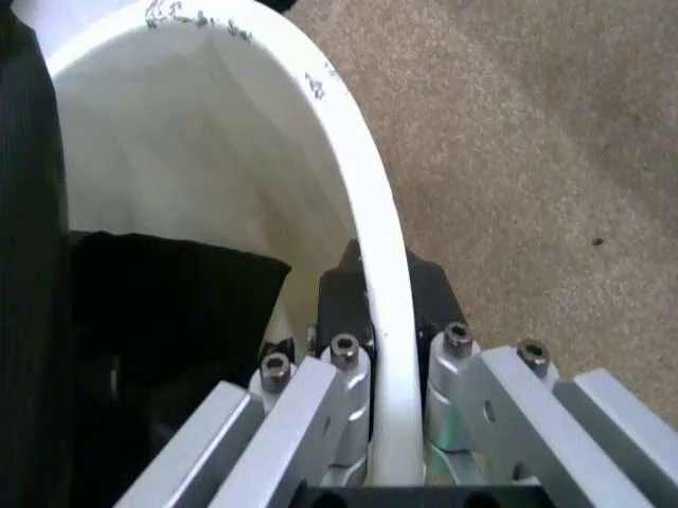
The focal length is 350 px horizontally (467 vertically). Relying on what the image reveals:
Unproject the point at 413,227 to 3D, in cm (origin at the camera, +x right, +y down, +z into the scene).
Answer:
(8.1, -2.4, 35.4)

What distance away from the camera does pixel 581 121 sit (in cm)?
31.3

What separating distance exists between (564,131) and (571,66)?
0.054 m

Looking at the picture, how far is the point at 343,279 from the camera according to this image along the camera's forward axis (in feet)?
0.367

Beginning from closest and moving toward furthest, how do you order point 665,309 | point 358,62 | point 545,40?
point 665,309 < point 545,40 < point 358,62

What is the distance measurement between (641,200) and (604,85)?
89 millimetres

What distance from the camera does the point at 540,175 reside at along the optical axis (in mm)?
316

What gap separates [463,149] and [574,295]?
143 mm

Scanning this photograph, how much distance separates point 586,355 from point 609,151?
0.136 m

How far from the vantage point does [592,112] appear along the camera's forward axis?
31.0 cm

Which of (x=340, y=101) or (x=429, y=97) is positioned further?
(x=429, y=97)

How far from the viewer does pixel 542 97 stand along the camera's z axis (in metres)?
0.331

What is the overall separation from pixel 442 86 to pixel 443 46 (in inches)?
1.62

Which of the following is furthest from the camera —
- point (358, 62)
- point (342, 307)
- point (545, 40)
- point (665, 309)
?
point (358, 62)

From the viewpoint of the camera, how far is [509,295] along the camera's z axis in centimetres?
30.4

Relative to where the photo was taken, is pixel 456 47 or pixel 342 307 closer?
pixel 342 307

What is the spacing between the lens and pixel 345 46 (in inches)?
17.40

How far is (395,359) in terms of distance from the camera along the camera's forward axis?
96 millimetres

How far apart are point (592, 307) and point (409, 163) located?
0.631 ft

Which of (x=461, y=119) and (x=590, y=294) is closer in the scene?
(x=590, y=294)

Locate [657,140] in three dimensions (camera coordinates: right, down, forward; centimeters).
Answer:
(27.1, -7.5, 28.7)

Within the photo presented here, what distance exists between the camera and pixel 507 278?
30.7 cm

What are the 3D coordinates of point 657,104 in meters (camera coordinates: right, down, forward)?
(0.277, -0.099, 0.292)
